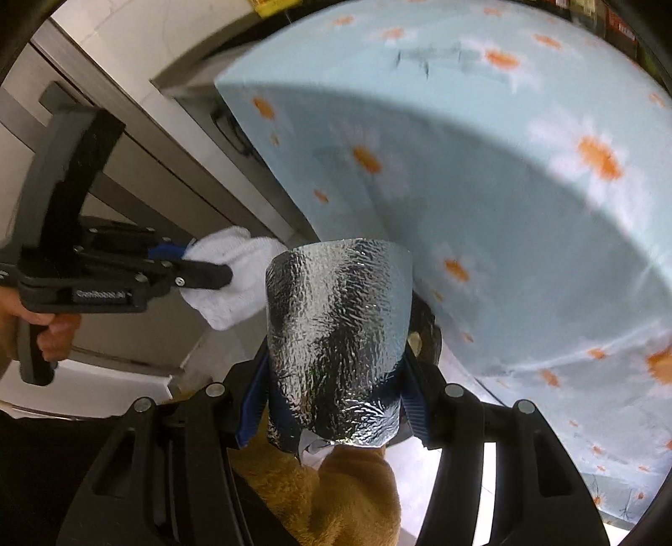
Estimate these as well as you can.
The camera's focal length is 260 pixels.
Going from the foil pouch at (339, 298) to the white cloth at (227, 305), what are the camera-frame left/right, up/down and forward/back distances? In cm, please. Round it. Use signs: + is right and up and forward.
[-7, -1, +7]
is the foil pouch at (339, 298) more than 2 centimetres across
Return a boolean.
true
